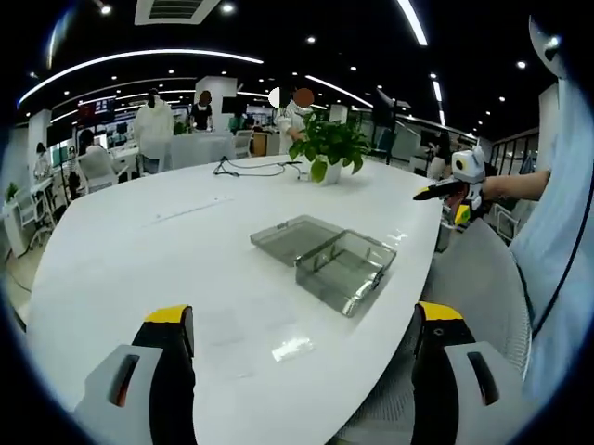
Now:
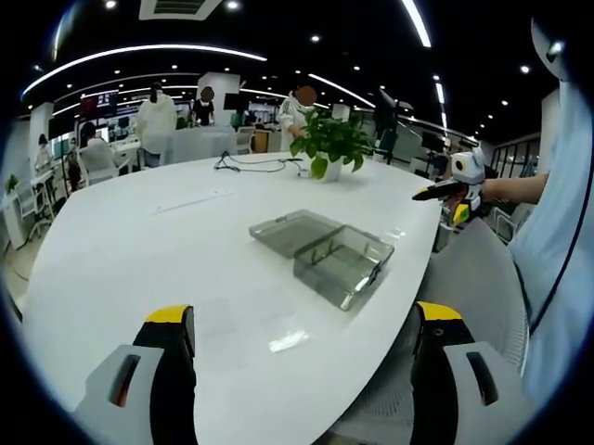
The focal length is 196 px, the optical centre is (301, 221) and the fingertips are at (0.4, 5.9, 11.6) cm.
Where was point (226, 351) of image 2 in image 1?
[229, 360]
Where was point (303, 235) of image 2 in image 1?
[305, 242]
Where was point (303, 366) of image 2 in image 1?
[307, 373]
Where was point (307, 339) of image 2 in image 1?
[311, 347]
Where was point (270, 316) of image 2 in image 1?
[273, 325]
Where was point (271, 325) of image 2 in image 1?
[274, 334]
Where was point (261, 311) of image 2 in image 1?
[264, 319]
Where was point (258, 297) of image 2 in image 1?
[261, 305]
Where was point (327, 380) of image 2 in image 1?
[331, 385]
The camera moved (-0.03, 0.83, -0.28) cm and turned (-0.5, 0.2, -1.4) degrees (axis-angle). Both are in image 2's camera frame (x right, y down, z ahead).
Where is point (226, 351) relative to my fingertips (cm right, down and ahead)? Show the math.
In image 1: (229, 360)
Lens distortion: too large to triangulate
Depth ~ 17.9 cm
Right of the camera ~ -8.8 cm
Down from the camera ~ 15.3 cm
Offset = (right, down, depth) - fingertips = (-8.8, 15.3, 17.9) - (0.4, 5.9, 11.6) = (-9.2, 9.4, 6.3) cm
Would closing now pinch that exact spot? no
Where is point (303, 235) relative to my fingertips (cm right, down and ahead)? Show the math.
In image 1: (305, 242)
Lens distortion: small
Corrected for the turn = (305, 242) rotated by (0.5, -0.2, 1.4) degrees = (304, 240)
Disparity in y = 240 - 235 = 5 px, too small to triangulate
Depth ~ 38.1 cm
Right of the camera ~ 0.5 cm
Down from the camera ~ 2.9 cm
Offset = (right, down, depth) - fingertips = (0.5, 2.9, 38.1) - (0.4, 5.9, 11.6) = (0.1, -3.0, 26.5) cm
Would closing now pinch that exact spot? no
